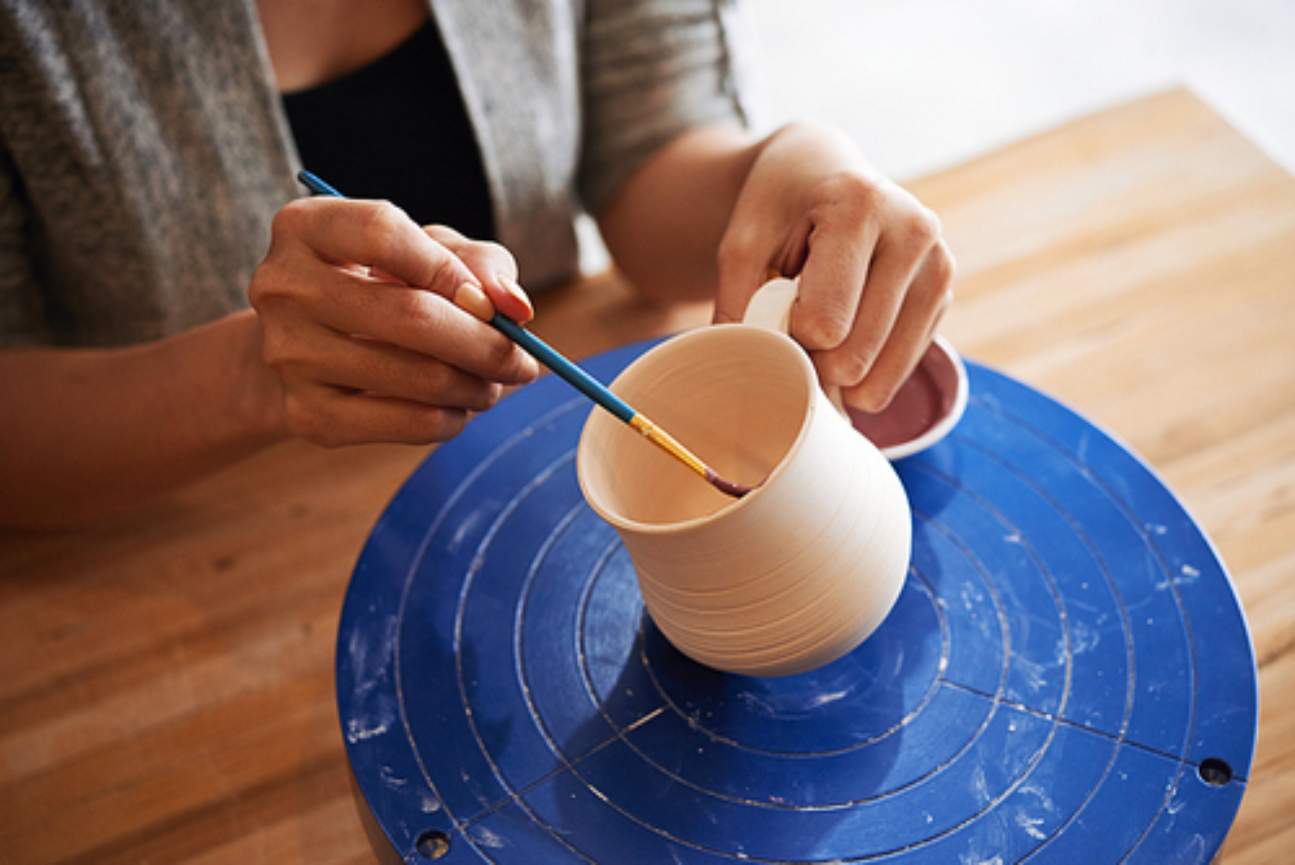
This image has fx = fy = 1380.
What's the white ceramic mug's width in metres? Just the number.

0.080

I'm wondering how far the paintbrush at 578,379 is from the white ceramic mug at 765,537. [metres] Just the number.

0.076

